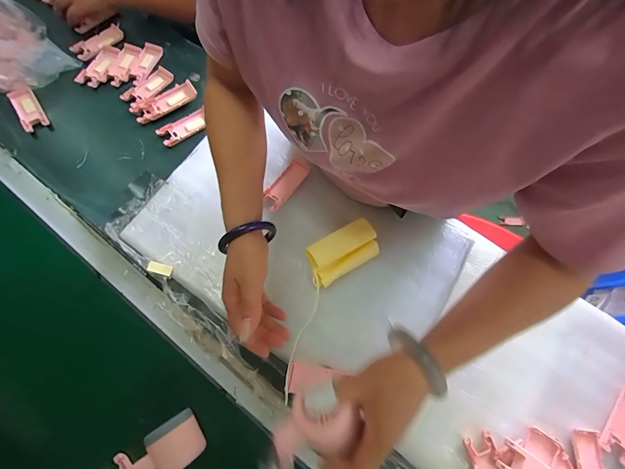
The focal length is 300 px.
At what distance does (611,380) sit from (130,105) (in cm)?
92.3

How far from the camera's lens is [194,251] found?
491 millimetres

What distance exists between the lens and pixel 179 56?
0.64 meters

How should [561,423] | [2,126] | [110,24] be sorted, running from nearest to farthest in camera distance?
[561,423]
[2,126]
[110,24]

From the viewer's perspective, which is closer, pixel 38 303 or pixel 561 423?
pixel 561 423

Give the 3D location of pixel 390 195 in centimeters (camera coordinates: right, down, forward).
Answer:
(8.5, -4.3, 33.3)

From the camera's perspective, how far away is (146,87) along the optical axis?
60.8 centimetres

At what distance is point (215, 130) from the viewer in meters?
0.37

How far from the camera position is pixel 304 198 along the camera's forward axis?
532 millimetres

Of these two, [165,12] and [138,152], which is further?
[165,12]

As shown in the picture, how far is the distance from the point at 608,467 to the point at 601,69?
53.7 centimetres

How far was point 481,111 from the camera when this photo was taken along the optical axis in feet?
0.67

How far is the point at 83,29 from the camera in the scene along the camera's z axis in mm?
656

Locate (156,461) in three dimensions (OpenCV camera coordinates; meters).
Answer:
(-0.184, 0.268, 0.358)

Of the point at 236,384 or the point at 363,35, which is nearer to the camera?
the point at 363,35

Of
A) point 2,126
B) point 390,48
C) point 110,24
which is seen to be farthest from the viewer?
point 110,24

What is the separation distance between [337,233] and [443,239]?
7.44 inches

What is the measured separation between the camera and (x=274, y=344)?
0.36 m

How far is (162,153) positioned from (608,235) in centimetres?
62.3

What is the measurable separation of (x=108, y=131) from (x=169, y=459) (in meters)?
0.55

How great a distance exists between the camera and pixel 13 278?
2.112 ft

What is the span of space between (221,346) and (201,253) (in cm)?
14.9

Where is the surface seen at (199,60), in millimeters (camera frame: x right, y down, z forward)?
(-237, -366, 637)
